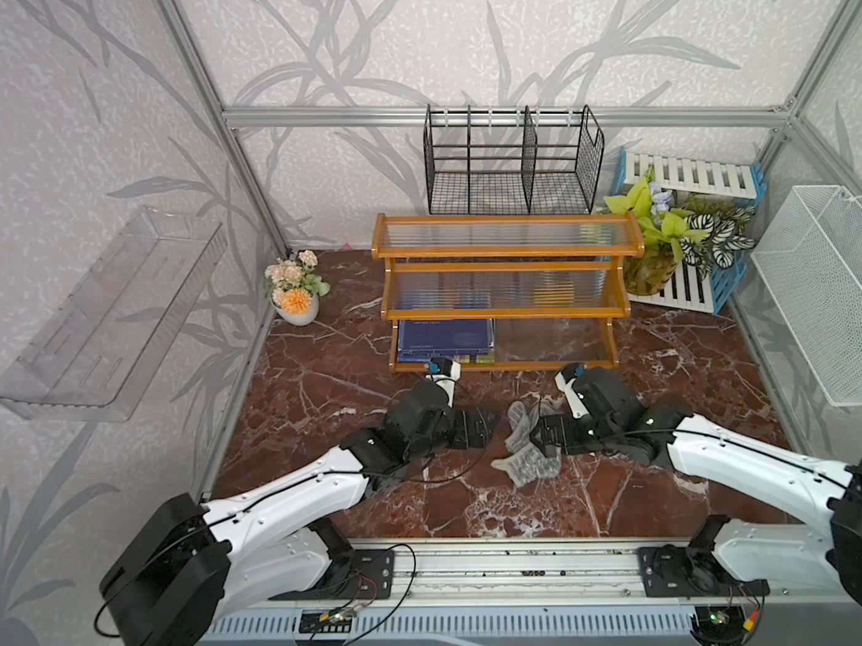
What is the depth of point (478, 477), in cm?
85.9
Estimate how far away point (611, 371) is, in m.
0.660
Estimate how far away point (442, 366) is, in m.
0.747
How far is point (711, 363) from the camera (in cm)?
101.1
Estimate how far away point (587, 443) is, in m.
0.726
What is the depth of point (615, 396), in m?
0.653
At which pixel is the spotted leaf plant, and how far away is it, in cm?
(726, 237), 89.9 cm
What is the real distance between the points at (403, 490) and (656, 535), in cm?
45.5
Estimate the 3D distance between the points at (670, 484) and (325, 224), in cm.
100.1
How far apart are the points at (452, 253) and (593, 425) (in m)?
0.376
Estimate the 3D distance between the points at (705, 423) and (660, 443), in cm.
6.1
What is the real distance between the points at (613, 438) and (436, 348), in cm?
43.6
